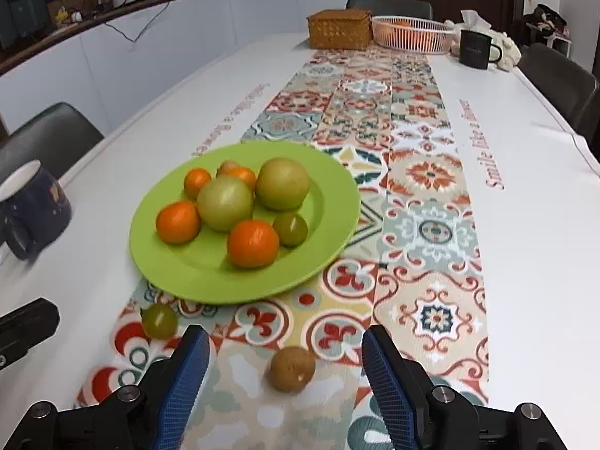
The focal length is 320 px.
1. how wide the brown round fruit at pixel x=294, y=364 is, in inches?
1.0in.
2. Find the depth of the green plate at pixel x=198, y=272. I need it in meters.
0.254m.
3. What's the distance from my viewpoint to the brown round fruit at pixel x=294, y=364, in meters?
0.180m.
